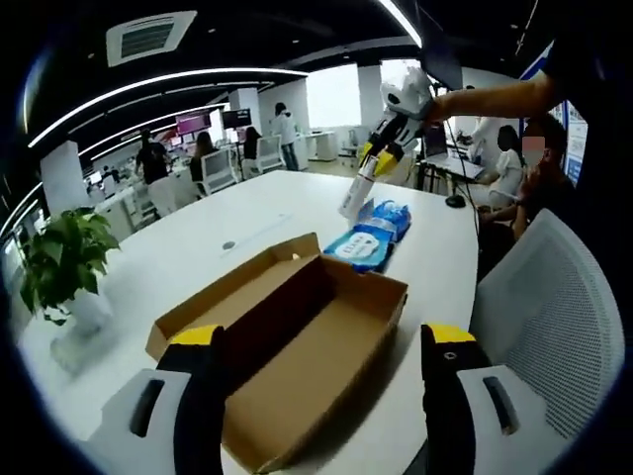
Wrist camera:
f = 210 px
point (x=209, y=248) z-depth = 54.0 centimeters.
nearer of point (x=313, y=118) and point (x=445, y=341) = Point (x=445, y=341).
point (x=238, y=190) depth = 100.7 centimeters.
